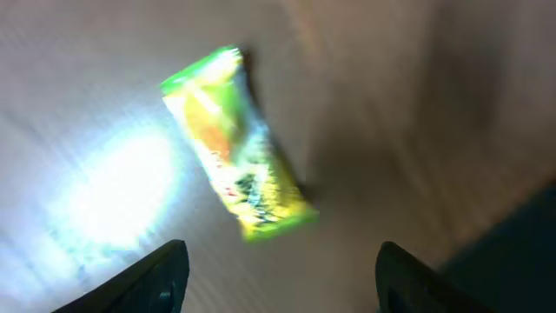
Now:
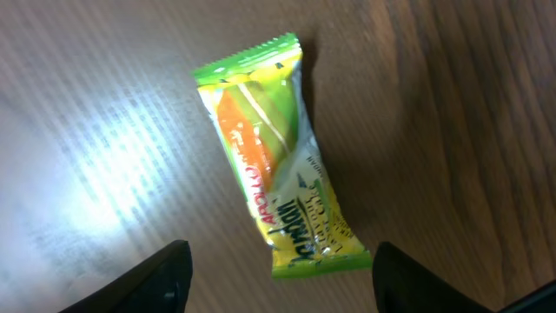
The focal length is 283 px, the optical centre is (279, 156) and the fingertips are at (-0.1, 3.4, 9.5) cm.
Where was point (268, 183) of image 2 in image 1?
[227, 162]
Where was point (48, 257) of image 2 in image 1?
[62, 247]
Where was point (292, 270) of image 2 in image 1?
[259, 235]
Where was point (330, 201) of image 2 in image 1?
[281, 173]
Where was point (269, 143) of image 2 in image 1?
[223, 131]
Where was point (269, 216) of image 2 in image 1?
[231, 190]
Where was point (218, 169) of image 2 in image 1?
[187, 160]
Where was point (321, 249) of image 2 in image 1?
[278, 213]
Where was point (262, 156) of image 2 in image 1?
[219, 142]
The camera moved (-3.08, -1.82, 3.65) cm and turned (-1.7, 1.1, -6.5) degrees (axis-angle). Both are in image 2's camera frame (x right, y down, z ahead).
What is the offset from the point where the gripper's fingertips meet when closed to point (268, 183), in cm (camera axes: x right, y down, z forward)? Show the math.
In image 1: (227, 162)
Lens distortion: small
Corrected for the turn = (227, 162) rotated by (1.7, -1.1, 6.5) degrees = (221, 147)
Shift in x = 221 − 268 = -47 px
Pixels from centre = 221 − 279 = -58 px
Depth = (focal length × move right − pixels from centre × move ahead) / shift = (283 × (-3.08) − (-58) × 3.65) / (-47) = (-871.64 − (-211.7)) / (-47) = -659.94 / (-47) = 14.0 cm
Right of the camera = (x − centre x) × depth / focal length = (268 − 279) × 14.0 / 283 = -0.5 cm
Down from the camera = (y − centre y) × depth / focal length = (183 − 156) × 14.0 / 283 = 1.3 cm
From the fingertips = (right, down, depth) − fingertips = (-0.5, 1.3, 14.0) − (-0.1, 3.4, 9.5) = (-0.4, -2.1, 4.5) cm
Would the fingertips close on that exact spot? no
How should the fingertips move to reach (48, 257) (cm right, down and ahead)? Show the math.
In image 1: (62, 247)
Lens distortion: small
Corrected for the turn = (62, 247) rotated by (1.7, -1.1, 6.5) degrees = (46, 214)
Shift in y = 214 − 257 = -43 px
Pixels from centre = 214 − 156 = 58 px
Depth = (focal length × move down − pixels from centre × move ahead) / shift = (283 × (-1.82) − 58 × 3.65) / (-43) = (-515.06 − 211.7) / (-43) = -726.76 / (-43) = 16.9 cm
Right of the camera ≈ -14.0 cm
Down from the camera ≈ 6.1 cm
From the fingertips = (right, down, depth) − fingertips = (-14.0, 6.1, 16.9) − (-0.1, 3.4, 9.5) = (-13.9, 2.7, 7.4) cm
Would the fingertips close on that exact spot? no
